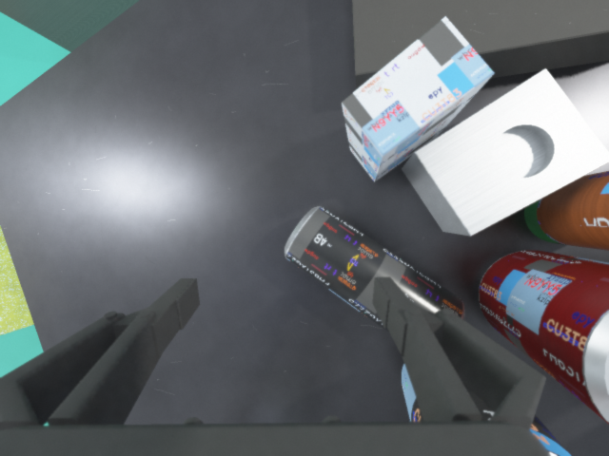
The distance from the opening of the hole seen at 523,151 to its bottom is 0.8 centimetres.
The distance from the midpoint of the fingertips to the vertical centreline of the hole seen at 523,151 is 16.1 centimetres.
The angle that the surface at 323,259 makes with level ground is 10 deg.
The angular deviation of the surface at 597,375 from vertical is 45 deg.
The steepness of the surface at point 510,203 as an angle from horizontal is 0 deg.
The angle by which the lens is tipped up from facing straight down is 13 deg.
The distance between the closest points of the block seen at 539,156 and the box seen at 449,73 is 0.4 centimetres.
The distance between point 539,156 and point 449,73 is 8.6 centimetres.
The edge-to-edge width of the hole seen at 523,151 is 3.2 centimetres.
